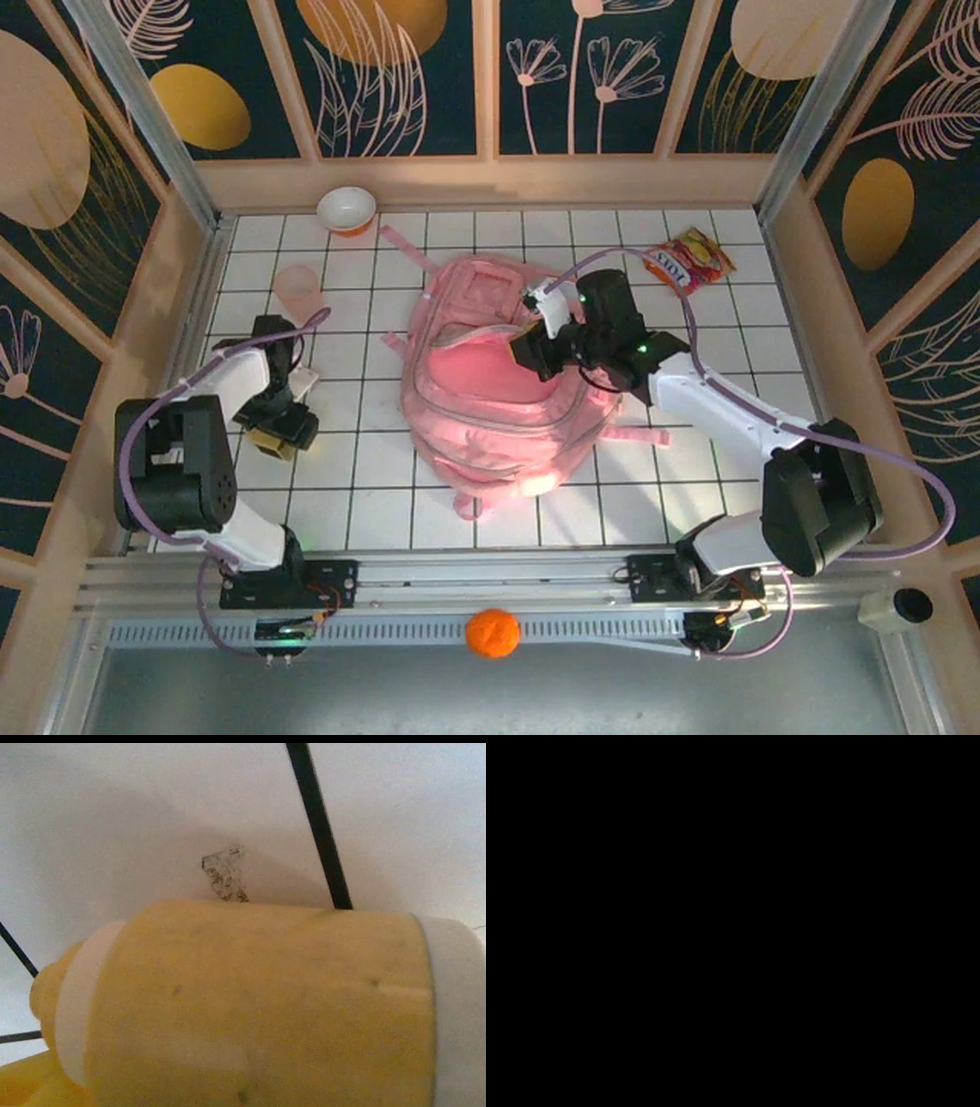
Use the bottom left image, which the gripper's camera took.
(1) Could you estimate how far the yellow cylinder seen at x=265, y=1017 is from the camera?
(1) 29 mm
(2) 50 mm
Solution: (2) 50 mm
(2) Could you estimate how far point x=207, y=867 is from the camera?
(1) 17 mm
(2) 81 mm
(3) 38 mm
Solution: (2) 81 mm
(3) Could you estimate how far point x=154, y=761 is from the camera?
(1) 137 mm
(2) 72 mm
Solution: (2) 72 mm
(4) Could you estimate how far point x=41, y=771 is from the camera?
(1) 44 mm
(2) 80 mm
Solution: (2) 80 mm
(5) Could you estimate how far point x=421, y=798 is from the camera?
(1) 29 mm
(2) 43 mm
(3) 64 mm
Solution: (3) 64 mm
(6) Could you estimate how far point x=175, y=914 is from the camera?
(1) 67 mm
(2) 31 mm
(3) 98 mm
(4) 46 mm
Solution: (1) 67 mm
